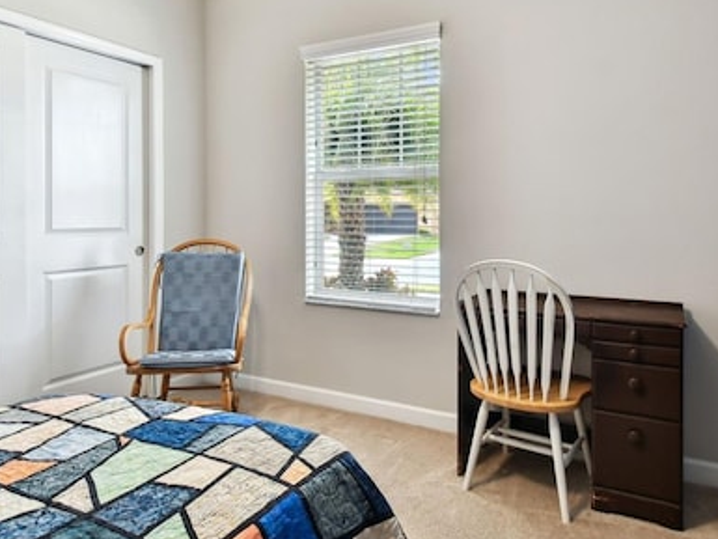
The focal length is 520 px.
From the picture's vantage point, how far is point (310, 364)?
3.27m

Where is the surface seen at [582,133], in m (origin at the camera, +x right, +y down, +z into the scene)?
(1.05, -0.64, 2.35)

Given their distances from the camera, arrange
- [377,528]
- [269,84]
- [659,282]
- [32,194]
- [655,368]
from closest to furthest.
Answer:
1. [377,528]
2. [655,368]
3. [659,282]
4. [32,194]
5. [269,84]

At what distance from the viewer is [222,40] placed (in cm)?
342

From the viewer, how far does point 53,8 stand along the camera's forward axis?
105 inches

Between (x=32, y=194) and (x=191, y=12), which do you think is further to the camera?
(x=191, y=12)

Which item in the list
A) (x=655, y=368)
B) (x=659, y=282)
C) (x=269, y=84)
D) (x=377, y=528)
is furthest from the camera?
(x=269, y=84)

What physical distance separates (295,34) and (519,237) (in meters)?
1.84

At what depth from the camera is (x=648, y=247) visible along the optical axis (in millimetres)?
2268

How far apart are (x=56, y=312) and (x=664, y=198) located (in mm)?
3086

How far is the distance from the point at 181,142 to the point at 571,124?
2412 millimetres

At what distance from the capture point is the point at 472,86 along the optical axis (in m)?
2.58

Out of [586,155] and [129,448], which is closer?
[129,448]

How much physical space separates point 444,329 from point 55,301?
2.09 meters

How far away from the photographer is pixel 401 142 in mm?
2832

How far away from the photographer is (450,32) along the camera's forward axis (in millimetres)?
2612

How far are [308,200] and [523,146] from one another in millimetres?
1321

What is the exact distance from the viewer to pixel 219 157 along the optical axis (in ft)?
11.5

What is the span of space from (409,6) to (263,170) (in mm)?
1333

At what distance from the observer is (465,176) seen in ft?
8.70

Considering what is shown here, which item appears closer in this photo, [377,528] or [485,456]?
[377,528]

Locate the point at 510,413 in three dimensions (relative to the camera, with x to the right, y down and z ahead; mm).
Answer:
(728, 674, 2539)

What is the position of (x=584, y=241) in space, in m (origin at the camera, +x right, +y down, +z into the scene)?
(1.06, -0.14, 2.40)
